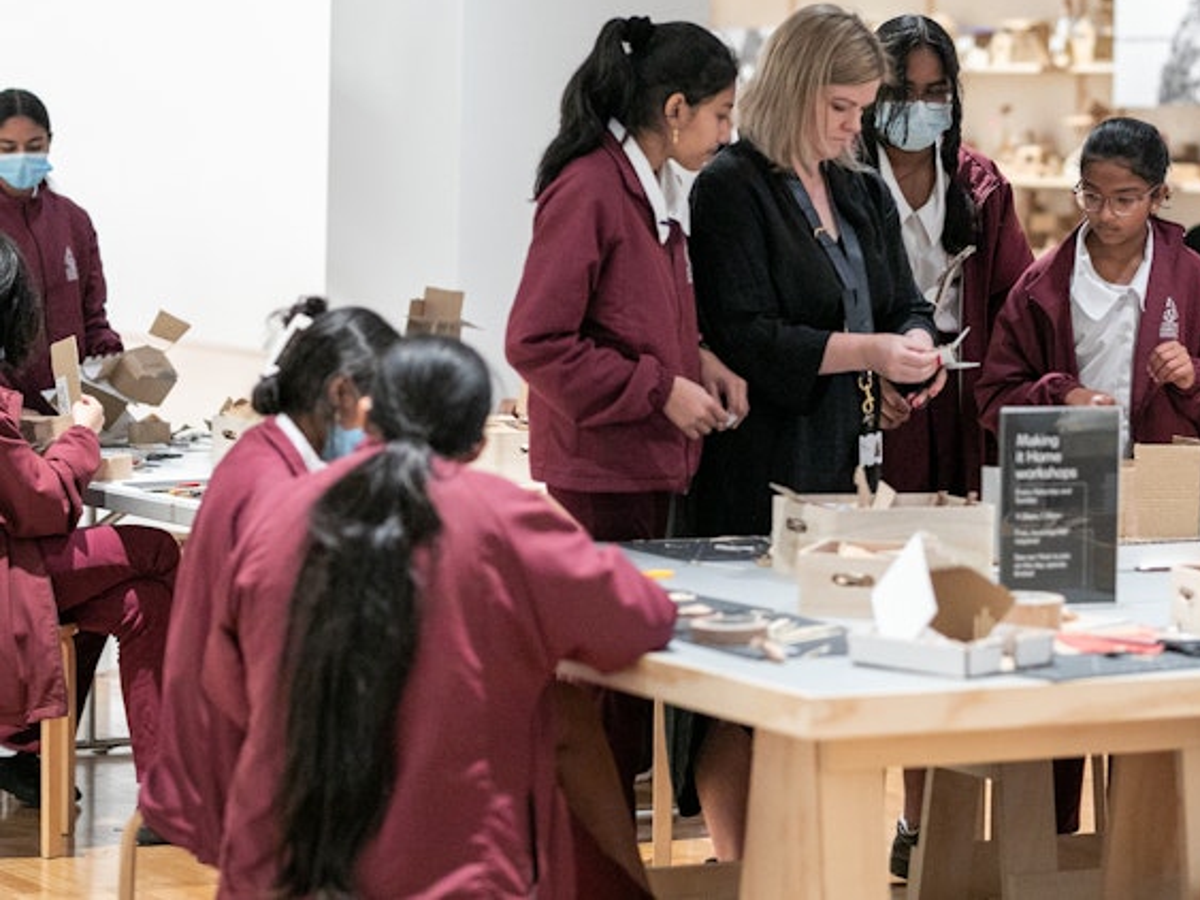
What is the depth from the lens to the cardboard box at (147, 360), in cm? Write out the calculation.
Edge pixels: (190, 325), (122, 396)
Physical span across the line of sight ≈ 22.5 cm
Span in pixels = √((190 - 122)² + (396 - 325)²) = 98 px
Focal length ≈ 2570 px
Distance from the camera = focal length · physical span / span in pixels = 2570 · 22.5 / 98 = 590.1 cm
